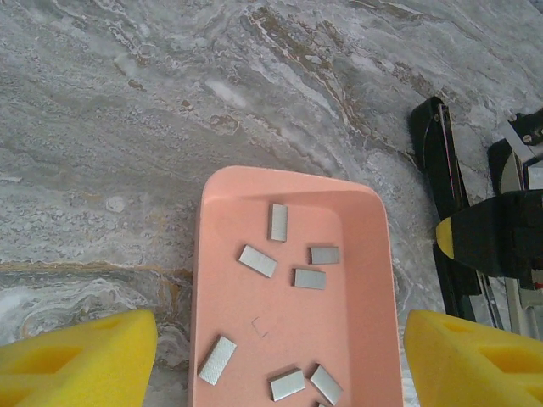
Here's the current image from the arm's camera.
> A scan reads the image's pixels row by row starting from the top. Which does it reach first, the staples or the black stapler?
The black stapler
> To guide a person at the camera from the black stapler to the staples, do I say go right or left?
Left
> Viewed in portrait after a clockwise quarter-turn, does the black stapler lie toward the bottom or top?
Bottom
